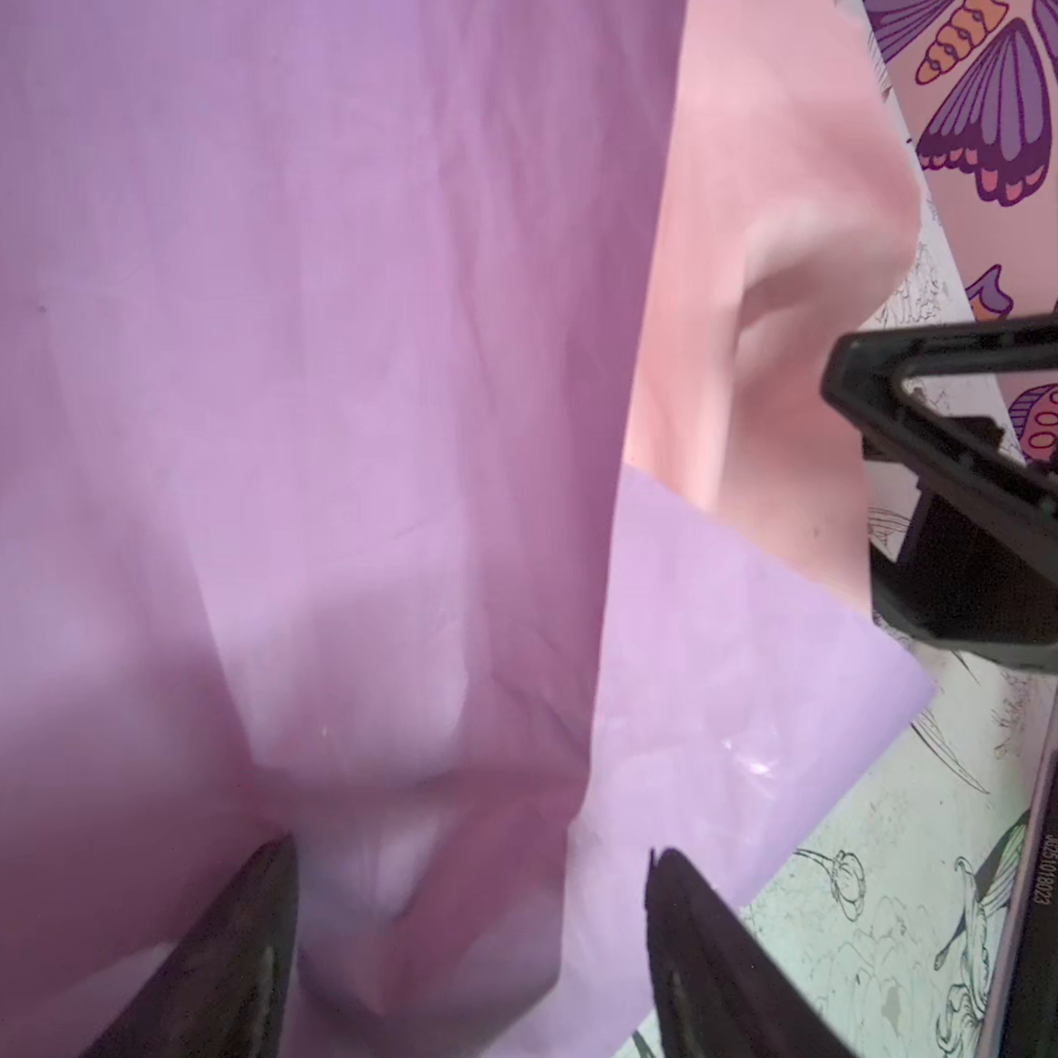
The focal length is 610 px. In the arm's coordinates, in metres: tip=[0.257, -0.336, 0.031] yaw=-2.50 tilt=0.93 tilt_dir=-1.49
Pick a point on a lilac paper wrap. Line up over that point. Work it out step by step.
Lilac paper wrap: at (134, 321)
Where the gripper would land: (406, 869)
Error right in the picture ≈ -0.055 m
Error up in the picture ≈ 0.072 m
Picture right, in the arm's axes = (cos(yaw), sin(yaw)) = (cos(-2.50), sin(-2.50)) = (-0.801, -0.598)
Picture up, in the arm's axes = (-sin(yaw), cos(yaw)) = (0.598, -0.801)
Move = error right × picture right + error up × picture up = -0.055 × (-0.801, -0.598) + 0.072 × (0.598, -0.801) = (0.087, -0.025) m
Target = tip + move = (0.257, -0.336) + (0.087, -0.025) = (0.344, -0.361) m
Length of the move = √(0.087² + (-0.025)²) = 0.091 m
Lined up already (within 0.02 m)? 0.091 ≥ 0.02, so no
